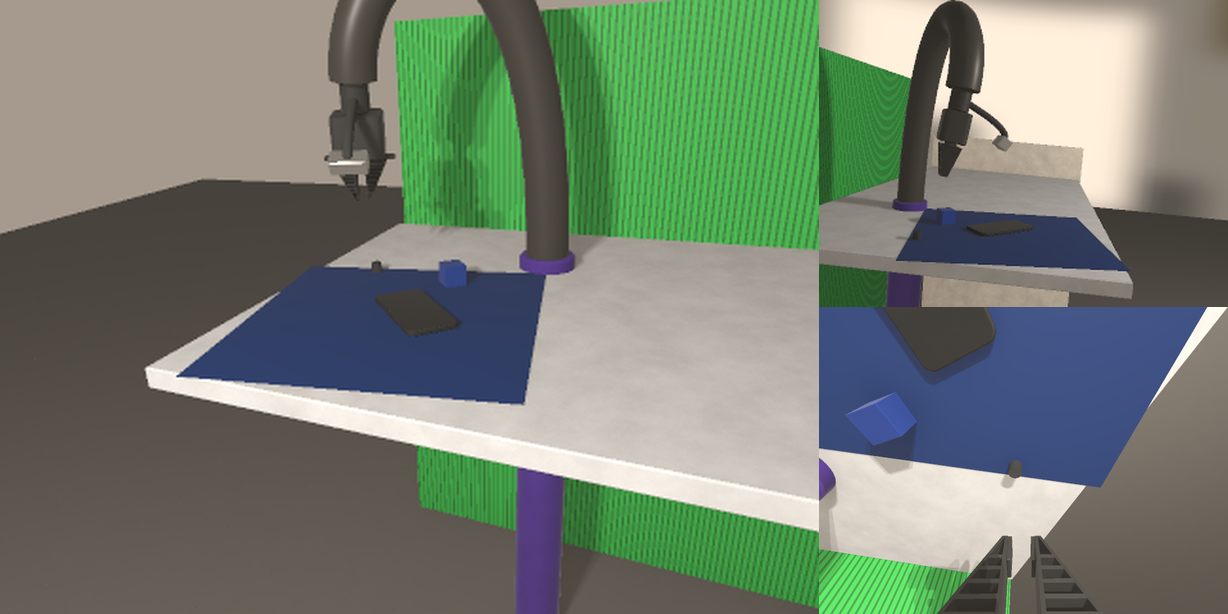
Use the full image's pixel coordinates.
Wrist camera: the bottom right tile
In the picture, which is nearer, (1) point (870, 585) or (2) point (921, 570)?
(1) point (870, 585)

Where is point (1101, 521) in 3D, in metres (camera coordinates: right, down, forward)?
(0.643, 0.505, 1.580)

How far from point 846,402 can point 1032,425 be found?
191 mm

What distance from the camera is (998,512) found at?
0.298m

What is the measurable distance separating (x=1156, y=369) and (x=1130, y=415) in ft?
0.153

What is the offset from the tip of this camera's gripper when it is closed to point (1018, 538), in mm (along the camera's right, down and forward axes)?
(-9, 90, 228)

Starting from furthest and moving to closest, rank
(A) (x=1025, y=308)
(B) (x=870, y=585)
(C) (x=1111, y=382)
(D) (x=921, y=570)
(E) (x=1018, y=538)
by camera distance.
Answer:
1. (D) (x=921, y=570)
2. (B) (x=870, y=585)
3. (E) (x=1018, y=538)
4. (C) (x=1111, y=382)
5. (A) (x=1025, y=308)

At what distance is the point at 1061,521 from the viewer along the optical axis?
157.3 centimetres

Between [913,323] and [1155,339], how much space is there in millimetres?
201

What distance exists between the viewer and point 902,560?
0.381 m

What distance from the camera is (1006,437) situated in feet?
0.719

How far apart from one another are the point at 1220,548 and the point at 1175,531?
0.654 metres

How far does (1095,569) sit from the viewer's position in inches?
82.00

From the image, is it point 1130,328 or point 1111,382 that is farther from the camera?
point 1111,382

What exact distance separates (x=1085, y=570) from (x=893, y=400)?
2.423 meters

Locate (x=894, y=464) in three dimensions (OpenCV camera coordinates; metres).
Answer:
(-0.164, 0.005, 0.241)

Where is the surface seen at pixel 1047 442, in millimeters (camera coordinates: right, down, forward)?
(28, -21, 224)

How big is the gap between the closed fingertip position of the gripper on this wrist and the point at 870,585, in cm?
44.4

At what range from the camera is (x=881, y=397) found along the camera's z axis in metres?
0.191

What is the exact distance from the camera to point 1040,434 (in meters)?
0.218

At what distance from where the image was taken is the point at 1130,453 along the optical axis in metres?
1.181

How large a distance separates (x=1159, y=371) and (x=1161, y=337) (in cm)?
2.8

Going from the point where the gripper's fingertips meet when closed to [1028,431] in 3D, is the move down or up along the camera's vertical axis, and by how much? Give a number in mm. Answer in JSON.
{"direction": "up", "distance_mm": 83}

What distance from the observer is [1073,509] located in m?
1.486

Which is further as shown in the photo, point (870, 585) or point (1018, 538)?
point (870, 585)

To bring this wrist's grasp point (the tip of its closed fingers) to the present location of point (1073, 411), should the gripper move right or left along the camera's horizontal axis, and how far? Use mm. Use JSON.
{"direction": "right", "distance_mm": 54}

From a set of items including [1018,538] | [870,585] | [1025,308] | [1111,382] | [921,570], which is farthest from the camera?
[921,570]
